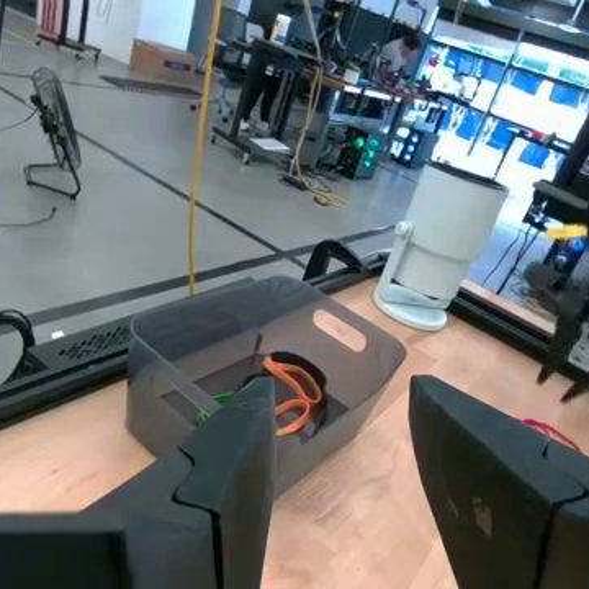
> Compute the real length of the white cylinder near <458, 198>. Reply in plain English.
Probably 151 millimetres.
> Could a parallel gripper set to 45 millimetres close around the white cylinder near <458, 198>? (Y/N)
N
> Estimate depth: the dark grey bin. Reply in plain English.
Depth: 432 millimetres.
